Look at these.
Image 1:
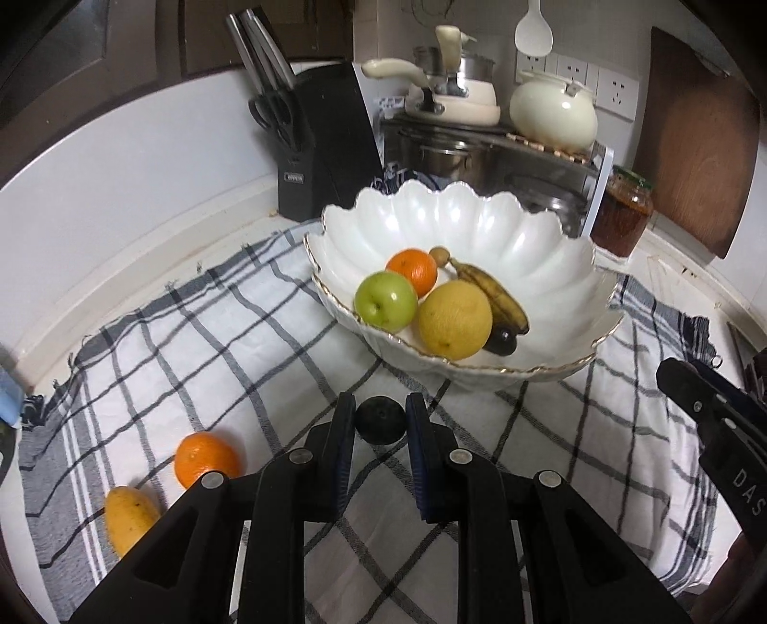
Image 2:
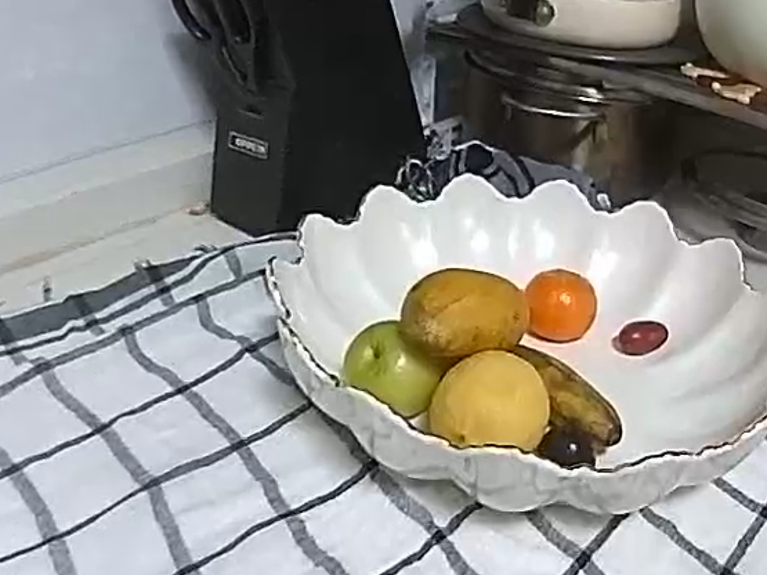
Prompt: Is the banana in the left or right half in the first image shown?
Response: right

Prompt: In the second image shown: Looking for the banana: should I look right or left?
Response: right

